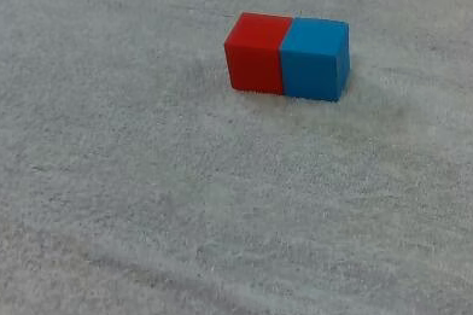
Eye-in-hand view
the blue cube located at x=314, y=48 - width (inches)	2
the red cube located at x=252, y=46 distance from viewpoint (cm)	50
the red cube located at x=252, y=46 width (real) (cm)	4
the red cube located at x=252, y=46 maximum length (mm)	54
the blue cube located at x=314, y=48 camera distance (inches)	19
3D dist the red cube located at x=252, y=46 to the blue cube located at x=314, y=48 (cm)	4
